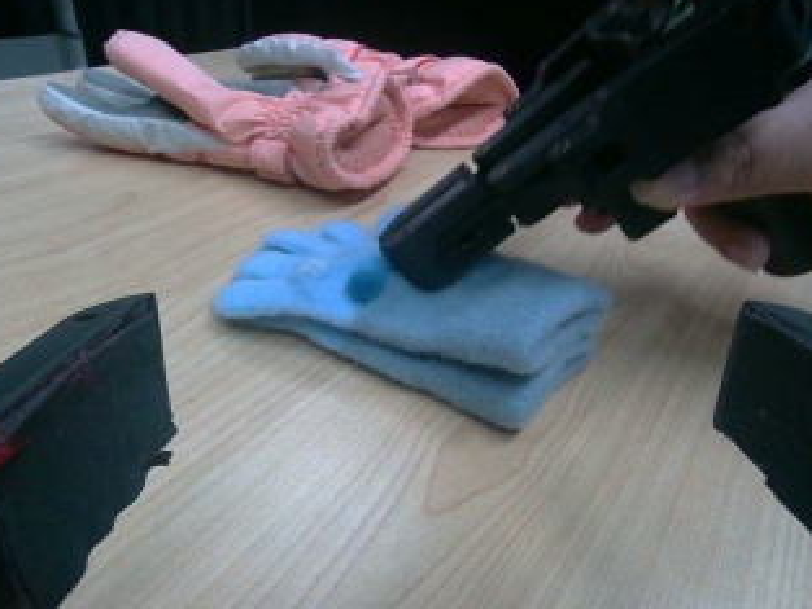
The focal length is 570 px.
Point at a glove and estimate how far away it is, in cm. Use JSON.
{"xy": [322, 136], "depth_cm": 27.2}
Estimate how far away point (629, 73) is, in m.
0.143
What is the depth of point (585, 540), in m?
0.146
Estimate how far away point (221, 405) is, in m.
0.175
